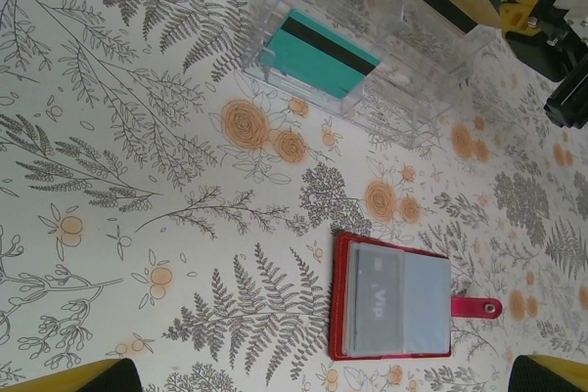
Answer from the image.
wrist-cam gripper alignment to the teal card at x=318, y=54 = left 0.1cm and up 7.0cm
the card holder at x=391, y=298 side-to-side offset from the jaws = right 6.5cm
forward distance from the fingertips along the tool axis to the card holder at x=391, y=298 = 21.4cm
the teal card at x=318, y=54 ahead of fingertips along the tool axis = 25.9cm
